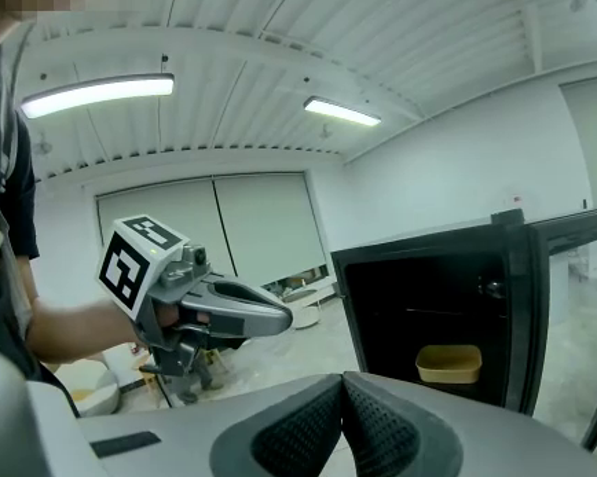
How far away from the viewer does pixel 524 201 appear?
5.796 ft

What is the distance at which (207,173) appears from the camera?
128.18 inches

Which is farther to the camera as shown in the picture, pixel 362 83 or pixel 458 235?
pixel 362 83

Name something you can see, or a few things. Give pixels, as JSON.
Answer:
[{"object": "tan container", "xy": [449, 366]}]

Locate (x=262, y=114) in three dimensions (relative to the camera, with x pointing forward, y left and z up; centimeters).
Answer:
(265.9, 52.6, 163.0)

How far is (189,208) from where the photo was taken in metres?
3.175

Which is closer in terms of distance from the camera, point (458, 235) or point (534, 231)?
point (534, 231)

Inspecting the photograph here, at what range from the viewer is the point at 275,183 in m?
3.893

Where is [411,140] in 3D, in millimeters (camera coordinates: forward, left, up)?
(3127, -1860, 1760)

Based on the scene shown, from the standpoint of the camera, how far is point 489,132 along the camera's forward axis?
207.0 centimetres

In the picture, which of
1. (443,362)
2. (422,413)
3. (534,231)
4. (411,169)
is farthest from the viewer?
(411,169)

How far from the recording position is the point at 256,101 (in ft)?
7.748

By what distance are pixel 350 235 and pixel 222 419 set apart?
4370 millimetres

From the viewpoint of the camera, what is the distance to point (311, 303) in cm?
315.1

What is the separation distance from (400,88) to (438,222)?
2116 mm

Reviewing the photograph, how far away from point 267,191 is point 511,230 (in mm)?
3818

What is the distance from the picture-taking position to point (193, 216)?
3.189 metres

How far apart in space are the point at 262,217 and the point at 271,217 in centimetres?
17.3
